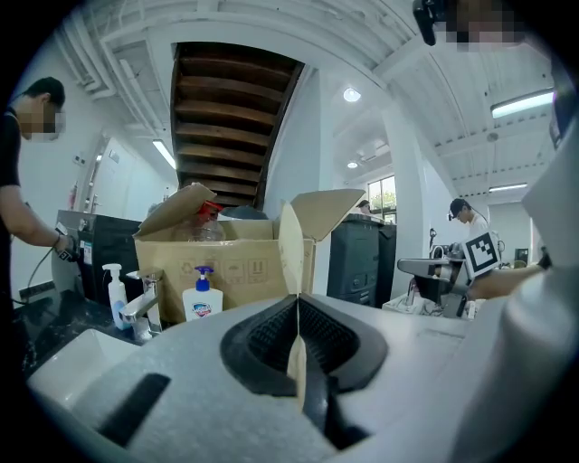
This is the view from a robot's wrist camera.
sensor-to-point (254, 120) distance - 124 centimetres
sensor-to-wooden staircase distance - 117 centimetres
